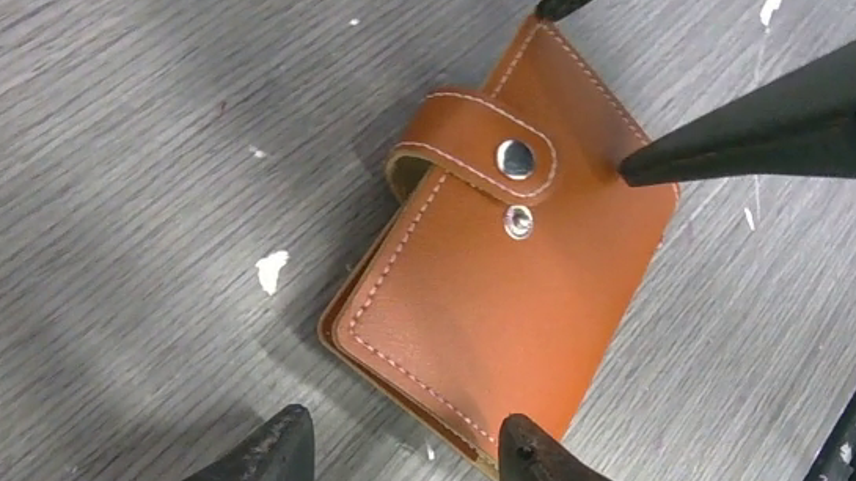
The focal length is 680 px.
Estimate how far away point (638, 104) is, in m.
0.22
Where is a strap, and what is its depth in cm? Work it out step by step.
Position in the image: (462, 126)
Edges: (398, 143), (555, 148)
Span in the image = √((555 − 398)² + (148 − 143)²) = 157 px
Actual span ≈ 3.9 cm
Distance from the camera = focal length × actual span ÷ span in the image = 680 × 3.9 ÷ 157 = 16.9 cm
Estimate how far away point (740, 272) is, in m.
0.25
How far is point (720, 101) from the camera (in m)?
0.24
